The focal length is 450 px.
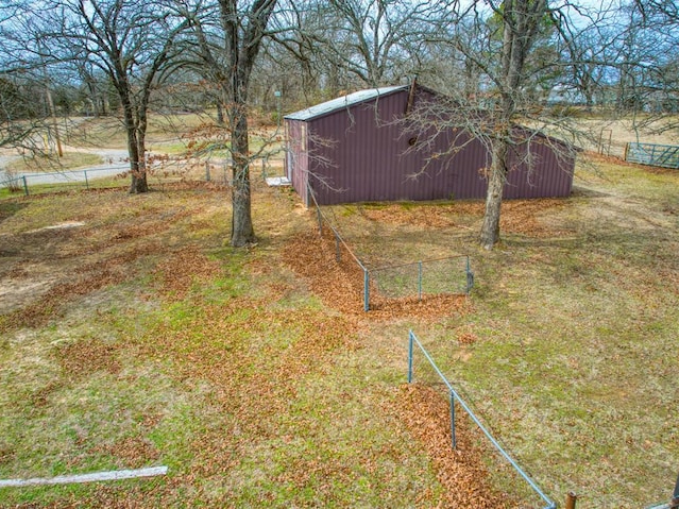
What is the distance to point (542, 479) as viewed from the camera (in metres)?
5.46

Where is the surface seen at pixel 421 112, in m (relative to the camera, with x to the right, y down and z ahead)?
(3.18, -5.53, 17.49)

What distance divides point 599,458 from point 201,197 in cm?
1885

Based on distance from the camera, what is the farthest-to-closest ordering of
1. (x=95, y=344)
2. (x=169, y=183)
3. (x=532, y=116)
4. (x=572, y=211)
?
1. (x=169, y=183)
2. (x=572, y=211)
3. (x=532, y=116)
4. (x=95, y=344)

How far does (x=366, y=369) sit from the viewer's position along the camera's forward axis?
307 inches

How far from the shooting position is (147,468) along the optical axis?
566 cm

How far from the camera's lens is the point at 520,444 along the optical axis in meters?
6.04

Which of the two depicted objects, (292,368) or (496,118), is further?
(496,118)

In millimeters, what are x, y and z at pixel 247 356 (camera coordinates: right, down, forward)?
(-1680, 1853, 8178)

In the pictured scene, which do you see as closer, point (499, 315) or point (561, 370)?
point (561, 370)

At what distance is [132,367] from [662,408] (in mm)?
8515

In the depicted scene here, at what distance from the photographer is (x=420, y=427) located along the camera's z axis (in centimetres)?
633

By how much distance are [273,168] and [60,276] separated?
1799cm

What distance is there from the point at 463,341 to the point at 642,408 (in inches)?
115

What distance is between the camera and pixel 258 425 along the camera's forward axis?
6.44m

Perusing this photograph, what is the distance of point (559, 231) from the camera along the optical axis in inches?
601

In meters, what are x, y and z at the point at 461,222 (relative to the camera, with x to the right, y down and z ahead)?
(4.41, -1.15, 16.27)

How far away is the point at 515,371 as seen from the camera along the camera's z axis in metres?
7.69

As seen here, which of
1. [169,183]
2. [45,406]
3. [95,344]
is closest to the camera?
[45,406]

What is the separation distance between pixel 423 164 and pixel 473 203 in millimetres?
2691

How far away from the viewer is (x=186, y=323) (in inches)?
367

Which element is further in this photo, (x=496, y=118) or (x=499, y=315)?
(x=496, y=118)

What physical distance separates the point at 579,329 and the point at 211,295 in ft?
26.2
